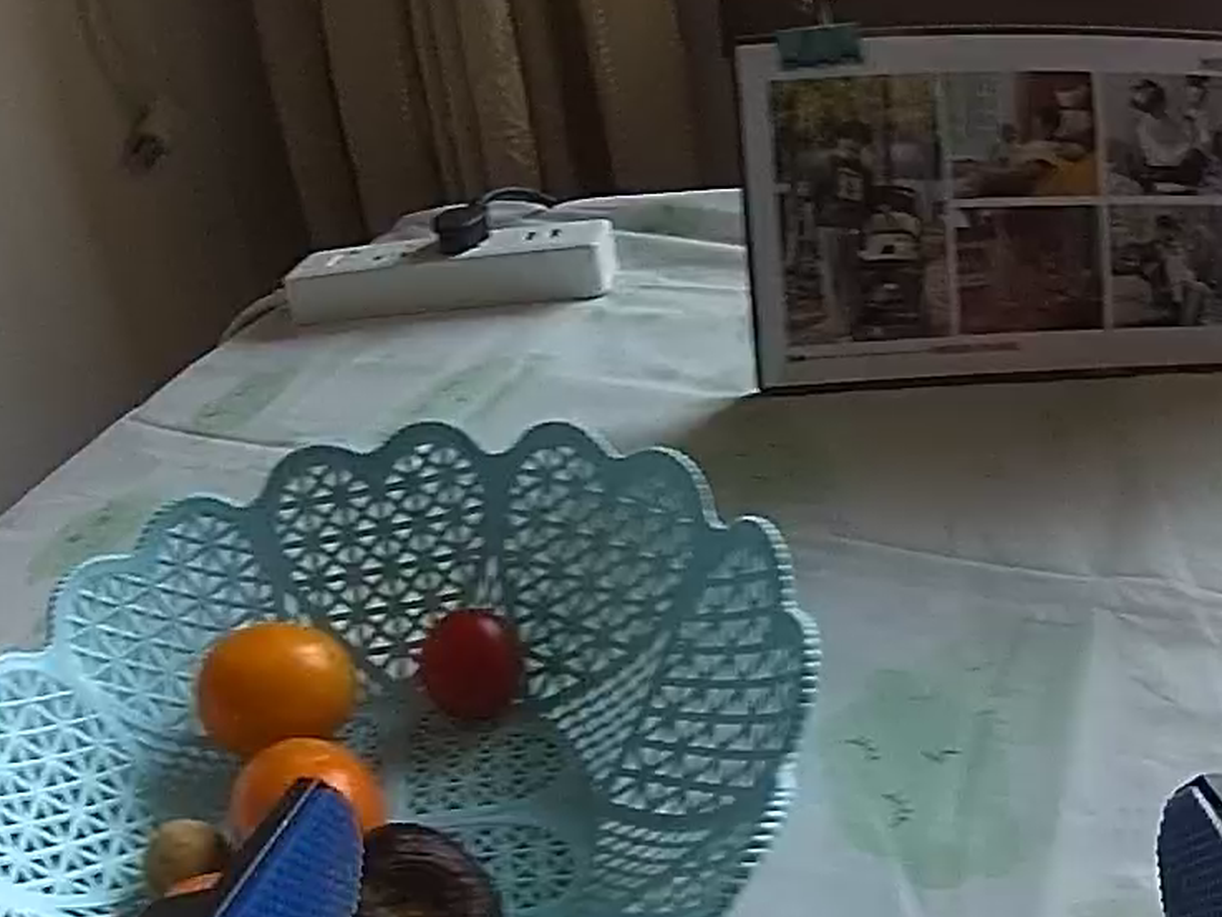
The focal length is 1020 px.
Prompt: Packing a shelf left to right in the order shown in the photo, does the white power strip go in before or after the clipped photo card at (1070, 206)? Answer in JSON.
Response: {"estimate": "before"}

Prompt: Would sliding the clipped photo card at (1070, 206) a little rightward in the image bring it nearer to the white power strip? Answer in JSON.
Response: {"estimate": "no"}

Prompt: To crop the cherry tomato at (473, 662) out of the photo while keeping the white power strip, which edge should you trim from: bottom or top? Answer in JSON.
Response: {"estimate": "bottom"}

Prompt: If the white power strip were perfectly sharp in this shot, would any blur on the small tan fruit at (184, 851) come from it being in front of the focus or behind the focus? Answer in JSON.
Response: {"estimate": "in front of the focus"}

